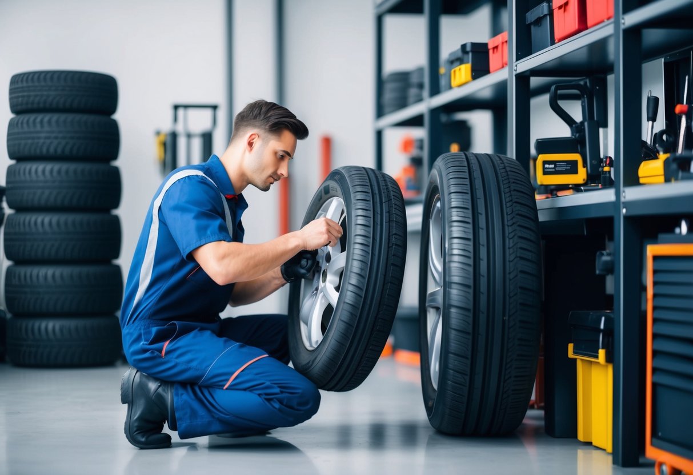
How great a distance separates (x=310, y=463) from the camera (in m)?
2.31

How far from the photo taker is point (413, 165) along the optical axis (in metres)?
6.12

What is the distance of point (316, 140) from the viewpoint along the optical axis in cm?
652

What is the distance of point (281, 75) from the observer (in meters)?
6.39

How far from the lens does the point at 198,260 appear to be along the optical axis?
2463 mm

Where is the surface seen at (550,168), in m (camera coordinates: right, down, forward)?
(0.78, -0.26, 3.05)

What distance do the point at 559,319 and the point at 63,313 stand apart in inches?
122

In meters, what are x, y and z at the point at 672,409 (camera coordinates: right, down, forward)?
(0.86, 0.45, 2.09)

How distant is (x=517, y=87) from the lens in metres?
3.22

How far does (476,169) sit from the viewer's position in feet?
8.63

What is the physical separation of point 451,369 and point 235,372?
0.67 metres

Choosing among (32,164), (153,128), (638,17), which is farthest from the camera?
(153,128)

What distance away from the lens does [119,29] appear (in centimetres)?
607

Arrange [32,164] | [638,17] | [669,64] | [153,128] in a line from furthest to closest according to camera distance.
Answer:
[153,128], [32,164], [669,64], [638,17]

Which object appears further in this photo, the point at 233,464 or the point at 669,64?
the point at 669,64

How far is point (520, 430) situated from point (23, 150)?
3434mm

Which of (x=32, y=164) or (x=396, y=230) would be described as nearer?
(x=396, y=230)

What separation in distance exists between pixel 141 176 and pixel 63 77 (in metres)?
1.40

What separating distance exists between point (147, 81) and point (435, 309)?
13.1 ft

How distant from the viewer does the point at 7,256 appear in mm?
4781

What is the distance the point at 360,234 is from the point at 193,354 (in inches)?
25.6

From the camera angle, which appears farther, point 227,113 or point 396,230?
point 227,113

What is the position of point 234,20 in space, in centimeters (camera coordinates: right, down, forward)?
(-90, -174, 634)
